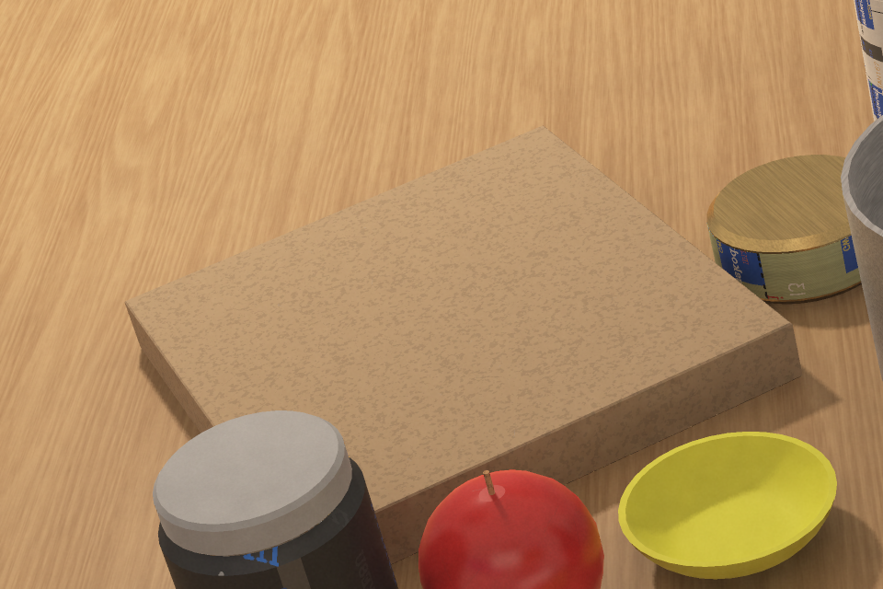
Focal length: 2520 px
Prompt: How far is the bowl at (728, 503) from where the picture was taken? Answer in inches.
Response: Seen from the camera, the bowl at (728, 503) lies at a depth of 40.9 inches.

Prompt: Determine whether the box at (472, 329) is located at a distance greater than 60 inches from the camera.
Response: Nope.

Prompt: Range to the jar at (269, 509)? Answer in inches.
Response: From the viewpoint of this photo, the jar at (269, 509) is 36.2 inches away.

